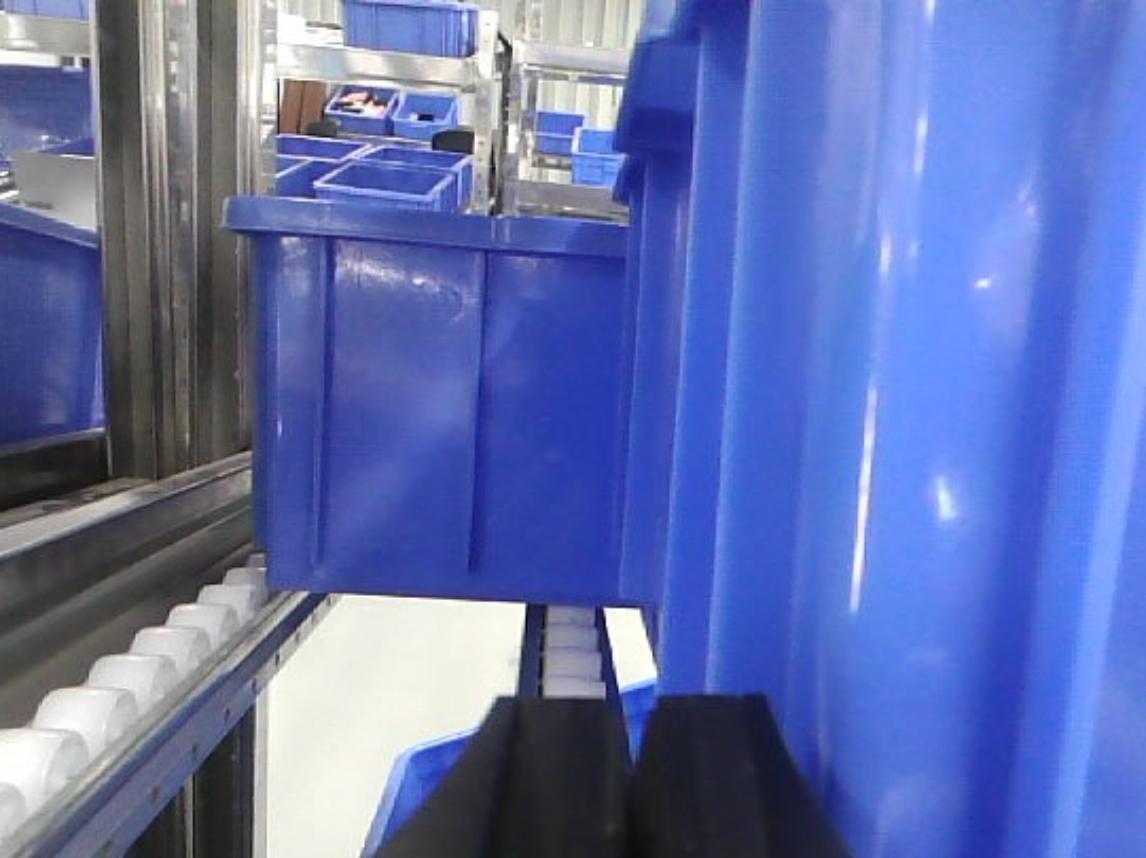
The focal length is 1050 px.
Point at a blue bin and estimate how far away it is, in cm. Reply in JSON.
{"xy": [439, 433], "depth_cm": 52.3}
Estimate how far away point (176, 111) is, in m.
0.802
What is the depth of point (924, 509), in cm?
11.5
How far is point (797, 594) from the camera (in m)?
0.139
